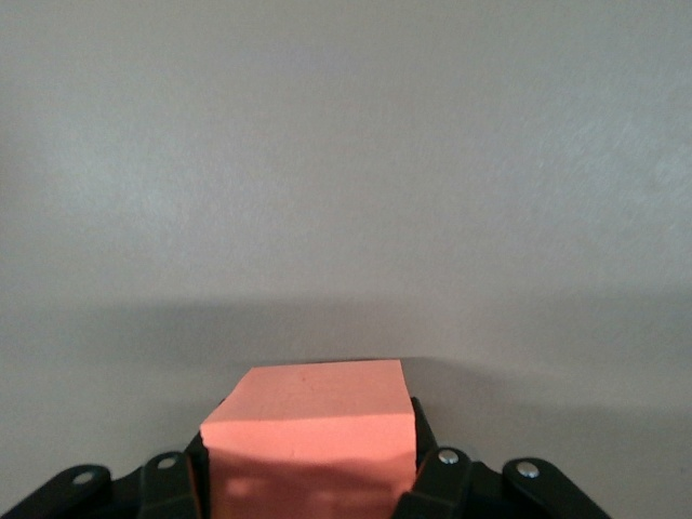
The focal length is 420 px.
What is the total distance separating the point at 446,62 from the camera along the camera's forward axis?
164 millimetres

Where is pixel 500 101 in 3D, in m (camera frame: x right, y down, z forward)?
(0.059, -0.062, 0.162)

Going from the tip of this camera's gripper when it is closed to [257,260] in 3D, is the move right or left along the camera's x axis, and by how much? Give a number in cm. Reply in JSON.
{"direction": "left", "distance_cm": 2.8}

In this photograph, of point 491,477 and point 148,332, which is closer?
point 491,477

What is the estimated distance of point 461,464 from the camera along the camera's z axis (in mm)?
109

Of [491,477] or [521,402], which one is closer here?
[491,477]

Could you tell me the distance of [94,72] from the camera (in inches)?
7.38

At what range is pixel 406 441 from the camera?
11.5cm

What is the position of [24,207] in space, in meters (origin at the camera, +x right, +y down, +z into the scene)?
(-0.154, -0.026, 0.197)

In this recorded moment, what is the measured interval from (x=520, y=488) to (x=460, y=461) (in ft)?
0.06

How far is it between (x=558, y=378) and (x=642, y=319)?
0.04 m

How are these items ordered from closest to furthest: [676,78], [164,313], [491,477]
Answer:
1. [491,477]
2. [676,78]
3. [164,313]

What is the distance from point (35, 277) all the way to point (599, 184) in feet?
0.82

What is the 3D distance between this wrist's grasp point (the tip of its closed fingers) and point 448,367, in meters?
0.05

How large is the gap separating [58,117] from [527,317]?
0.737 ft

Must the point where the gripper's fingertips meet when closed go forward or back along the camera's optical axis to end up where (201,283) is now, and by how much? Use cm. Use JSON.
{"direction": "forward", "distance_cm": 2.0}

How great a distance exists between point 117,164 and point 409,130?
0.430 feet

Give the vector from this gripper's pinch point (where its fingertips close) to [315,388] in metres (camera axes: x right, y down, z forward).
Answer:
(-0.001, -0.015, -0.019)

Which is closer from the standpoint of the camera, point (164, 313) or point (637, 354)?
point (637, 354)

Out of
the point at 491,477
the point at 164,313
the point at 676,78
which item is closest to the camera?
the point at 491,477

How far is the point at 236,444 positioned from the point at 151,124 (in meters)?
0.14

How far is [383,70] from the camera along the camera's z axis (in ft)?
0.55

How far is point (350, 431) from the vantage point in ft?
0.38

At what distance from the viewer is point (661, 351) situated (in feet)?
0.52

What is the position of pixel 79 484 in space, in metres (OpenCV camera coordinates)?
(-0.065, 0.054, 0.100)

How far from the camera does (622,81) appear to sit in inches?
6.09

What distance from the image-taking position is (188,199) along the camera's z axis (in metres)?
0.18
